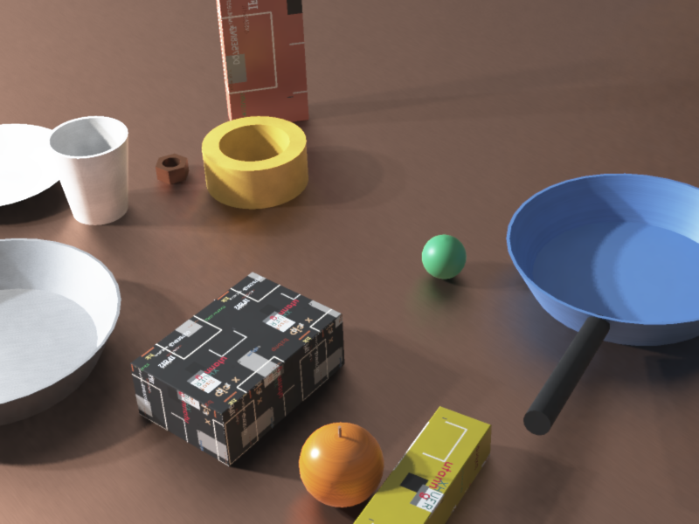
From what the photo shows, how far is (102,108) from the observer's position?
147.6 centimetres

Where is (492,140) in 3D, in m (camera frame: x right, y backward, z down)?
(0.162, -1.389, -0.139)

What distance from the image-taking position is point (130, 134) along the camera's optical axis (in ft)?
4.67

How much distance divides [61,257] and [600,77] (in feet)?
2.31

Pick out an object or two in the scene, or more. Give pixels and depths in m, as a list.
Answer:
- nut (172, 168): 1.330 m
- box (238, 366): 1.005 m

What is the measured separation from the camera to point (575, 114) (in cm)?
142.8

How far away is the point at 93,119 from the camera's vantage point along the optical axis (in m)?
1.28

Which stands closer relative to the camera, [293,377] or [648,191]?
[293,377]

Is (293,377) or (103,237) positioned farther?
(103,237)

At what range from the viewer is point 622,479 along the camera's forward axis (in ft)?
3.18

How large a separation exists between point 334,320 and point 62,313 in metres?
0.28

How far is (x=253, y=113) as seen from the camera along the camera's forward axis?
1.42 meters

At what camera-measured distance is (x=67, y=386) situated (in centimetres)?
104.7

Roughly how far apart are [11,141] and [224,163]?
0.937 ft

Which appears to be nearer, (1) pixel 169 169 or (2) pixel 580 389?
(2) pixel 580 389

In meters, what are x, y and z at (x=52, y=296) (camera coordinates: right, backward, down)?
(-0.286, -1.177, 0.033)

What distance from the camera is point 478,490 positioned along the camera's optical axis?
967 mm

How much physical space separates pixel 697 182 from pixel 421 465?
21.31 inches
